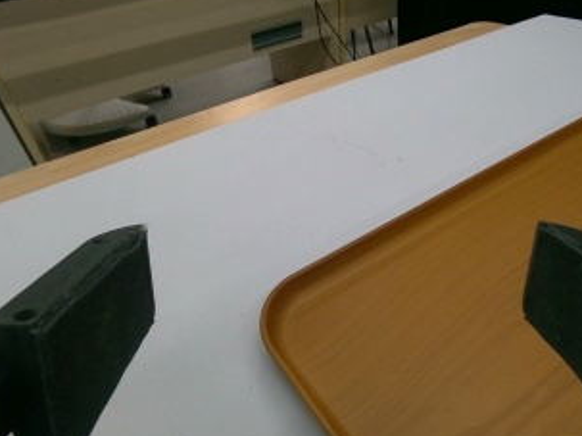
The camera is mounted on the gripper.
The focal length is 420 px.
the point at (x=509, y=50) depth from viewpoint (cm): 48.5
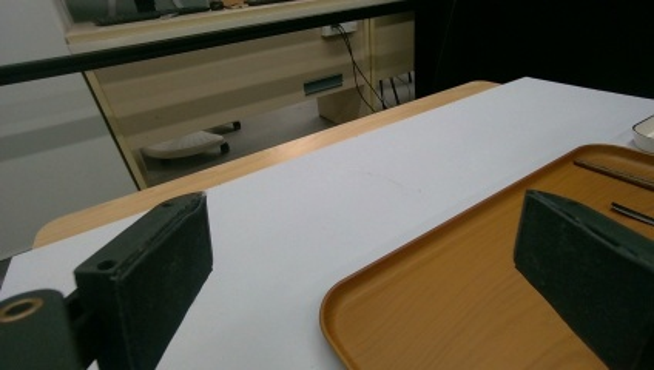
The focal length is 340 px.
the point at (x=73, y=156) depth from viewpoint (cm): 112.5
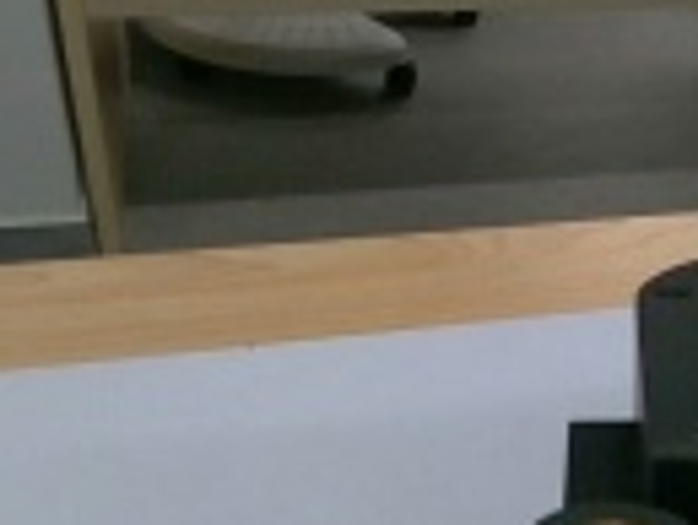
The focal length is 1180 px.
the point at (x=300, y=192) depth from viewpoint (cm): 167.7
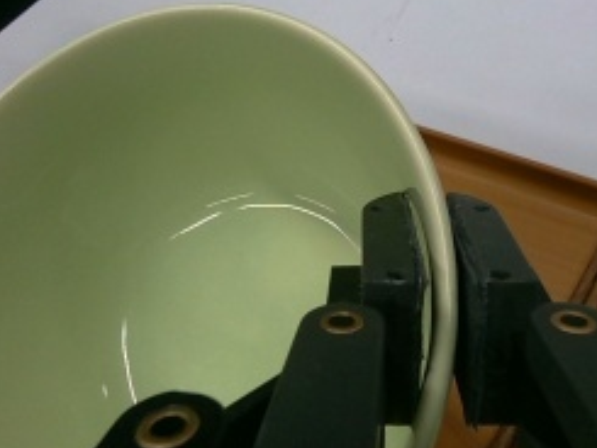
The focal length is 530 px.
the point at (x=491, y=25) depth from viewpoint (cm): 27.9
